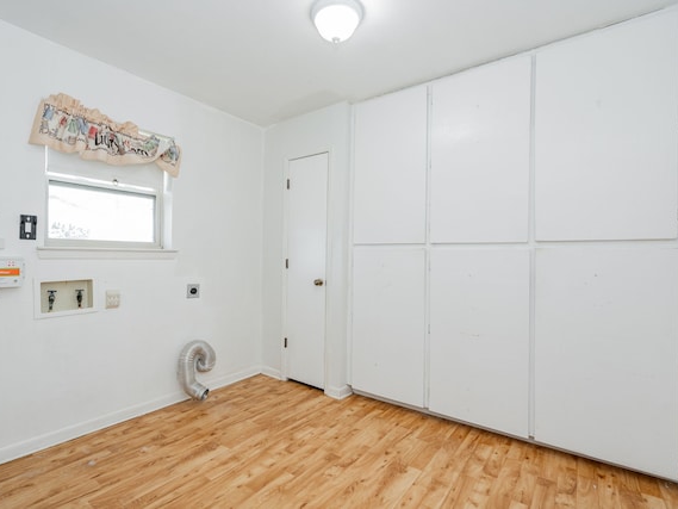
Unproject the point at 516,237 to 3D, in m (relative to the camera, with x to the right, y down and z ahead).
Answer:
(1.20, -0.11, 2.35)

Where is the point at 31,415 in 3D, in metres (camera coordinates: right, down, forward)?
(-1.94, 1.02, 2.07)

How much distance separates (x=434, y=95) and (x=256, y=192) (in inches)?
77.8

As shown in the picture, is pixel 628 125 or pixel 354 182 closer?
pixel 628 125

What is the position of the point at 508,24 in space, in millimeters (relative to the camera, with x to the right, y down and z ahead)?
(1011, -1381, 2074)

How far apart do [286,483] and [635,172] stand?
2652mm

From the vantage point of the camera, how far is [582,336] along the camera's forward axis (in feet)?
7.00

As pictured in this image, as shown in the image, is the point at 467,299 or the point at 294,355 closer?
the point at 467,299

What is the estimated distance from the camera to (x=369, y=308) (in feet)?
9.81

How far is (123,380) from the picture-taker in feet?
8.28

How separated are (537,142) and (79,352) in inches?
135

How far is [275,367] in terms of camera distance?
3.52 metres

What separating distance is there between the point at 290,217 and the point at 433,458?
7.77 feet

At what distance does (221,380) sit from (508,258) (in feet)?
8.96

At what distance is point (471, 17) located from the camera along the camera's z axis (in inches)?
78.8

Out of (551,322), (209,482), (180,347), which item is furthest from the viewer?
(180,347)

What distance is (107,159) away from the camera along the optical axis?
94.1 inches

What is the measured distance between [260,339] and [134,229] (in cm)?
168

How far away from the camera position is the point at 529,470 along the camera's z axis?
2.06m

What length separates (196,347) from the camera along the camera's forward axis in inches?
113

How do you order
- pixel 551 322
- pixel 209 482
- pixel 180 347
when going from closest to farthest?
pixel 209 482
pixel 551 322
pixel 180 347

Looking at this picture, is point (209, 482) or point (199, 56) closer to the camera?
point (209, 482)

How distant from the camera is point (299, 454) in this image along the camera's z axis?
84.7 inches
